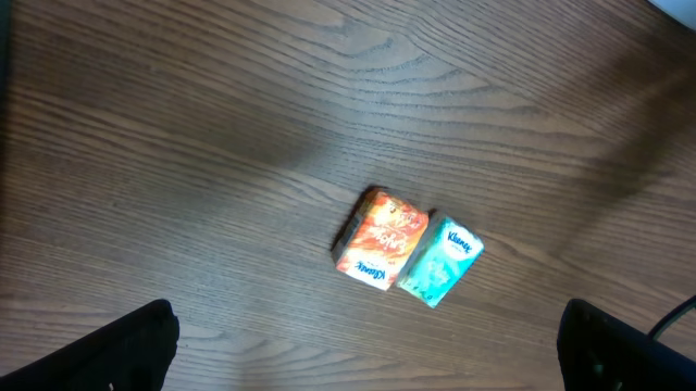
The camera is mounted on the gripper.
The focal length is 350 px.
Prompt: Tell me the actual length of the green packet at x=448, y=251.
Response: 7.3 cm

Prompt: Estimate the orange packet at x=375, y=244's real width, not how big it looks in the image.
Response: 5.7 cm

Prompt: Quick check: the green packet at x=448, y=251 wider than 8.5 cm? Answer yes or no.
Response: no

